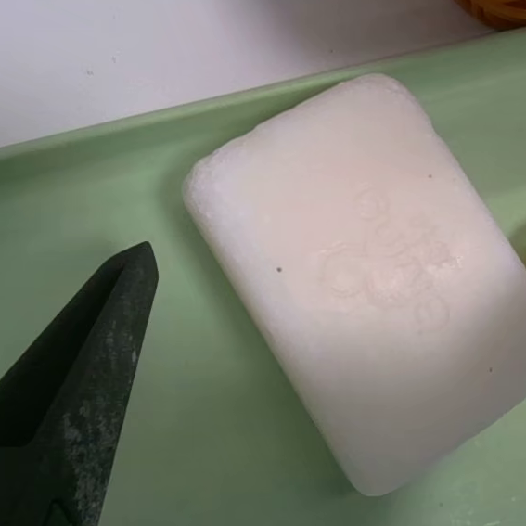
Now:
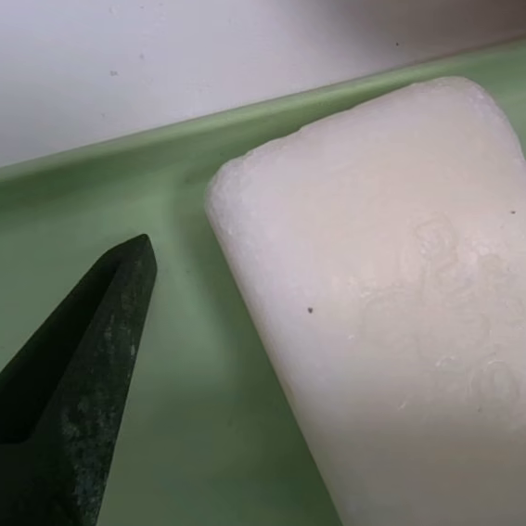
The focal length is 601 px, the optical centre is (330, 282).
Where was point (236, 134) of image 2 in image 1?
[194, 123]
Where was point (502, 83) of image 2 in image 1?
[419, 84]
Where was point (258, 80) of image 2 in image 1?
[214, 78]
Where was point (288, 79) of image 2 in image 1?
[240, 78]
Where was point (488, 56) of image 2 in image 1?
[406, 61]
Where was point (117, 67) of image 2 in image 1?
[92, 65]
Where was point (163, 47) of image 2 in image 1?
[132, 50]
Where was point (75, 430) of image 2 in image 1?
on the gripper
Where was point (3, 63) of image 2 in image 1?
out of view
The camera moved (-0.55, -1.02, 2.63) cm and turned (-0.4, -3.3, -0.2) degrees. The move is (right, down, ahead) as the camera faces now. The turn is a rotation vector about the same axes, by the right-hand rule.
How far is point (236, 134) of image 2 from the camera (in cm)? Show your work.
In image 1: (194, 123)
Lens distortion: small
With the camera's turn undone = (194, 123) rotated by (0.4, 3.3, 0.2) degrees = (230, 120)
Parallax in y = 120 - 134 = -14 px
Pixels from centre = 120 - 282 = -162 px
Depth = (focal length * move down - pixels from centre * move ahead) / parallax = (601 * (-1.02) - (-162) * 2.63) / (-14) = (-613.02 - (-426.06)) / (-14) = -186.96 / (-14) = 13.4 cm
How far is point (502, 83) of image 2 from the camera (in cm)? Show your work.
In image 1: (419, 84)
Lens distortion: small
With the camera's turn undone = (419, 84) rotated by (0.4, 3.3, 0.2) degrees = (456, 78)
Parallax in x = 456 - 502 = -46 px
Pixels from centre = 456 - 330 = 126 px
Depth = (focal length * move right - pixels from centre * move ahead) / parallax = (601 * (-0.55) - 126 * 2.63) / (-46) = (-330.55 - 331.38) / (-46) = -661.93 / (-46) = 14.4 cm
